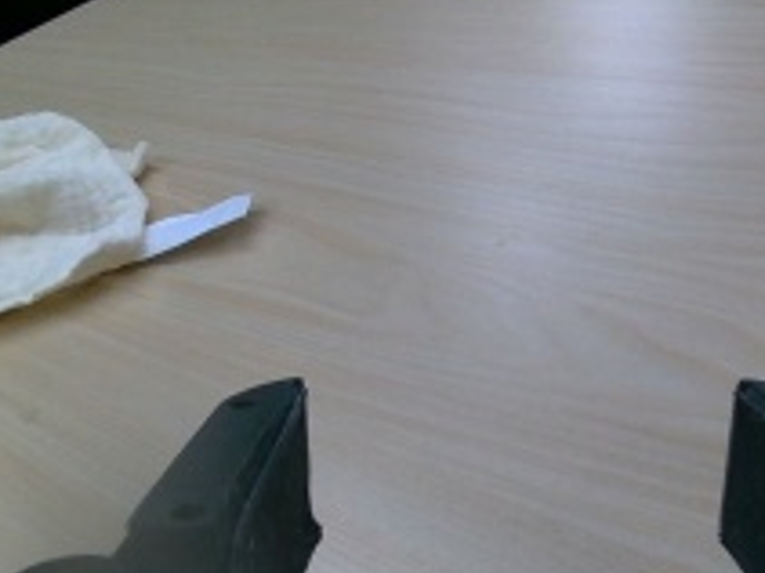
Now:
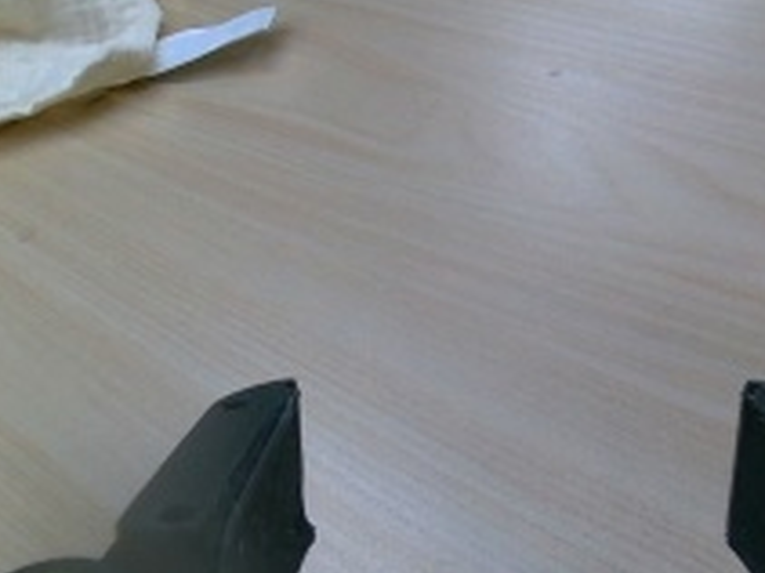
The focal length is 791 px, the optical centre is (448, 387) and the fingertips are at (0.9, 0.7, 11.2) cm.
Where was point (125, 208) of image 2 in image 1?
[120, 387]
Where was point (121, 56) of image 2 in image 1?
[112, 244]
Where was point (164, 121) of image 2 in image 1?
[153, 302]
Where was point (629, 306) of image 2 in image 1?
[575, 455]
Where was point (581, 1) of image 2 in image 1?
[520, 176]
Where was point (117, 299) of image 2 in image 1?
[116, 474]
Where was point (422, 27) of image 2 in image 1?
[382, 205]
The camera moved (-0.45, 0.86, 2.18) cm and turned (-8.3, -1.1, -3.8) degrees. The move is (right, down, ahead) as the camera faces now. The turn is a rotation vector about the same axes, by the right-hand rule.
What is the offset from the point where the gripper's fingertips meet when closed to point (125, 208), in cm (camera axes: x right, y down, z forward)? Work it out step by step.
Match in image 1: (120, 387)
Lens distortion: small
With the camera's turn undone = (120, 387) rotated by (8.3, 1.1, 3.8) degrees = (138, 251)
Shift in y = 251 - 208 = 43 px
Pixels from centre = 251 - 387 = -136 px
Depth = (focal length * move down - pixels from centre * move ahead) / shift = (791 * 0.86 - (-136) * 2.18) / 43 = (680.26 - (-296.48)) / 43 = 976.74 / 43 = 22.7 cm
Right of the camera = (x - centre x) * depth / focal length = (125 - 448) * 22.7 / 791 = -9.3 cm
Down from the camera = (y - centre y) * depth / focal length = (208 - 387) * 22.7 / 791 = -5.1 cm
From the fingertips = (right, down, depth) - fingertips = (-9.3, -5.1, 22.7) - (0.9, 0.7, 11.2) = (-10.2, -5.8, 11.5) cm
If I closed now, would that point be between the fingertips? no
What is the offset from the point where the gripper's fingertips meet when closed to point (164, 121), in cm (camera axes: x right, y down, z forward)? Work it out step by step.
Match in image 1: (153, 302)
Lens distortion: small
With the camera's turn undone = (153, 302) rotated by (8.3, 1.1, 3.8) degrees = (172, 165)
Shift in y = 165 - 121 = 44 px
Pixels from centre = 165 - 387 = -222 px
Depth = (focal length * move down - pixels from centre * move ahead) / shift = (791 * 0.86 - (-222) * 2.18) / 44 = (680.26 - (-483.96)) / 44 = 1164.22 / 44 = 26.5 cm
Right of the camera = (x - centre x) * depth / focal length = (164 - 448) * 26.5 / 791 = -9.5 cm
Down from the camera = (y - centre y) * depth / focal length = (121 - 387) * 26.5 / 791 = -8.9 cm
From the fingertips = (right, down, depth) - fingertips = (-9.5, -8.9, 26.5) - (0.9, 0.7, 11.2) = (-10.4, -9.6, 15.3) cm
If I closed now, would that point be between the fingertips? no
